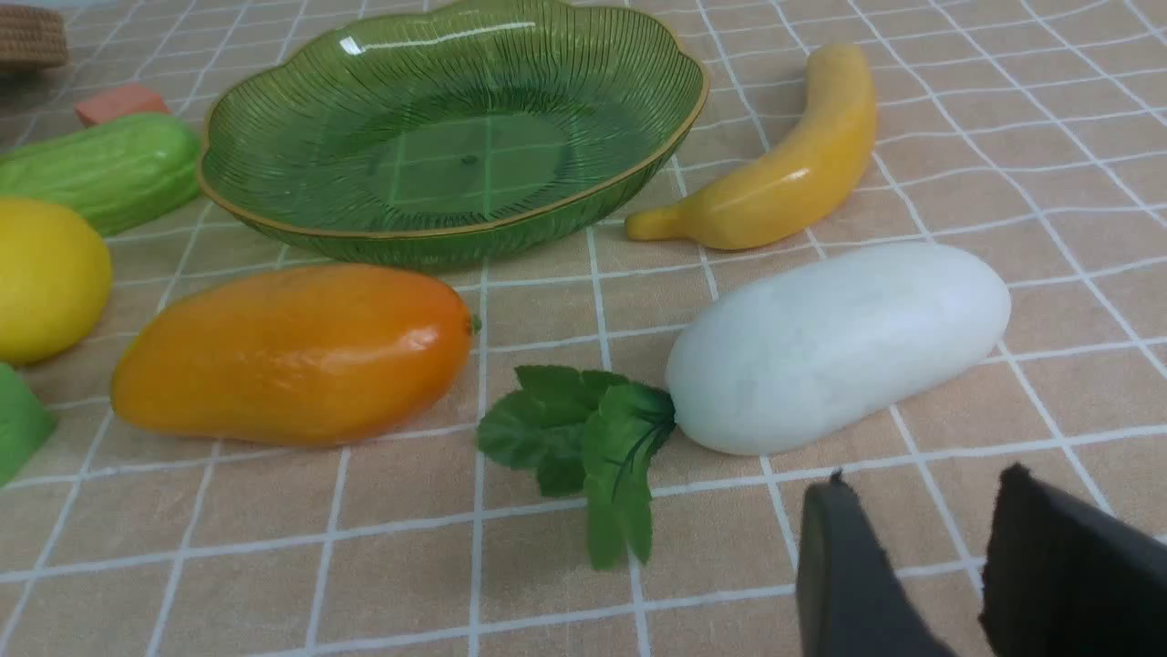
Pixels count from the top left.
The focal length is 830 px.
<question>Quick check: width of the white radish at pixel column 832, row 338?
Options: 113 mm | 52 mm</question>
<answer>52 mm</answer>
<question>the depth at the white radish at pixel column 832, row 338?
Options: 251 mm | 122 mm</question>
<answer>251 mm</answer>
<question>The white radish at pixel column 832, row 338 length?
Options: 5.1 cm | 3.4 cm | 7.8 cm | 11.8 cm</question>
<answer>11.8 cm</answer>
